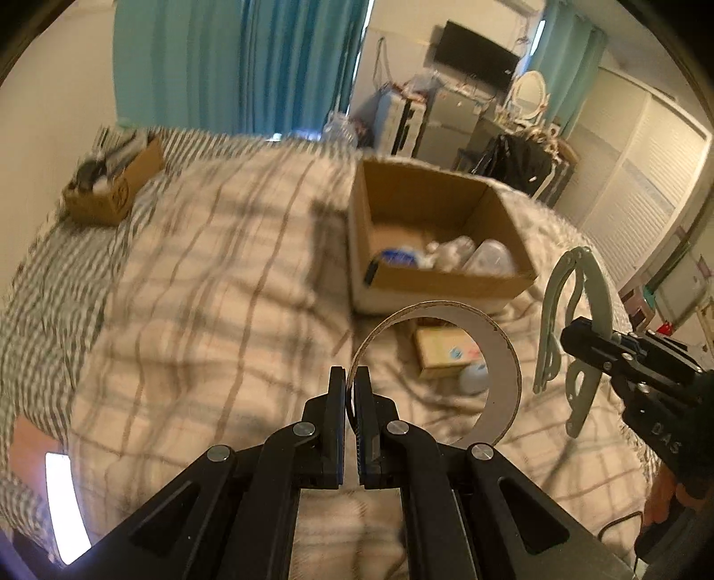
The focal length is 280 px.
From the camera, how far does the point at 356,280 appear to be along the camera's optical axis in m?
0.303

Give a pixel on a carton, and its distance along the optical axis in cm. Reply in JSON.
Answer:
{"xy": [440, 353], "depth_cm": 28.9}

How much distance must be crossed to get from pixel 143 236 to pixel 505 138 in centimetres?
171.8

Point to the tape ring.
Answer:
(500,353)

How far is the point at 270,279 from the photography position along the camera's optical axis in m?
0.260

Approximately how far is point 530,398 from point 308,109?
2.461 metres

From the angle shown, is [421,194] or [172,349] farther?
[421,194]

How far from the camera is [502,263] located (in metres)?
0.309

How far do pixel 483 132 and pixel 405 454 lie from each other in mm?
2574

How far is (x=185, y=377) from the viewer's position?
0.186 meters

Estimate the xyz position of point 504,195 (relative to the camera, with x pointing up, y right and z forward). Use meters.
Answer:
(0.220, 0.328, 0.490)

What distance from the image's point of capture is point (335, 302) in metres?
0.301

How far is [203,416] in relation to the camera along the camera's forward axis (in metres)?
0.170

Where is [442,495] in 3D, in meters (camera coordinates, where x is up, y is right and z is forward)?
(-0.046, 0.021, 0.049)

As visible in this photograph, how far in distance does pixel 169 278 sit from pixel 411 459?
277 millimetres

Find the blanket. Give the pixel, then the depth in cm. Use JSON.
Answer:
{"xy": [201, 286], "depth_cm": 22.6}

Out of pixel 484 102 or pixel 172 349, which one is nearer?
pixel 172 349

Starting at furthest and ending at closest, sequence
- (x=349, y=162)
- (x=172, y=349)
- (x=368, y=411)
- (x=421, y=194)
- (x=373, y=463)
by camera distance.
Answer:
(x=349, y=162) > (x=421, y=194) > (x=172, y=349) > (x=368, y=411) > (x=373, y=463)

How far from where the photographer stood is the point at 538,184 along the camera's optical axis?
122.4 centimetres

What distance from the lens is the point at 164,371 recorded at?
0.185 meters
